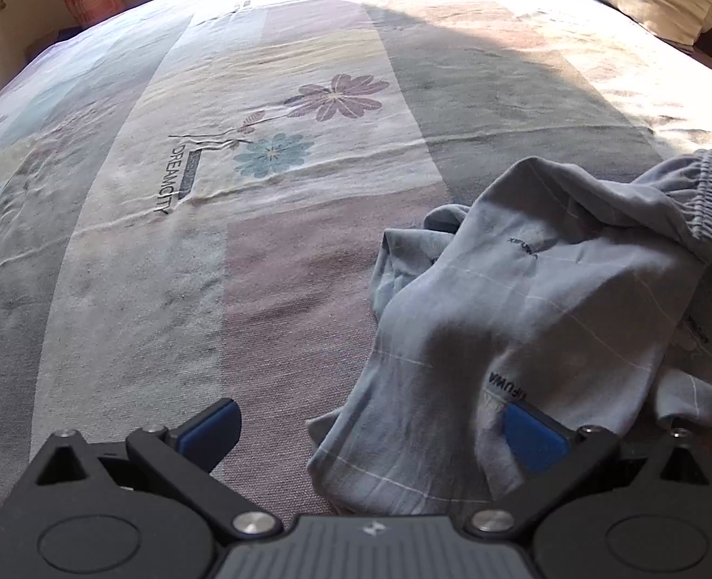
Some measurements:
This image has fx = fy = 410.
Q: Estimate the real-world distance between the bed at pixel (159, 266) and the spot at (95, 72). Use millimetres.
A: 666
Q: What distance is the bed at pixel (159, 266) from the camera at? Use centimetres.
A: 28.9
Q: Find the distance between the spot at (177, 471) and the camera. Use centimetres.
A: 7.4
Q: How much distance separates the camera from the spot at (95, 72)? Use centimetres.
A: 61.8
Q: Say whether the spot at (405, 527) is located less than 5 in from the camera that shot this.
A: yep
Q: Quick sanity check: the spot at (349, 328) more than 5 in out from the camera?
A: yep
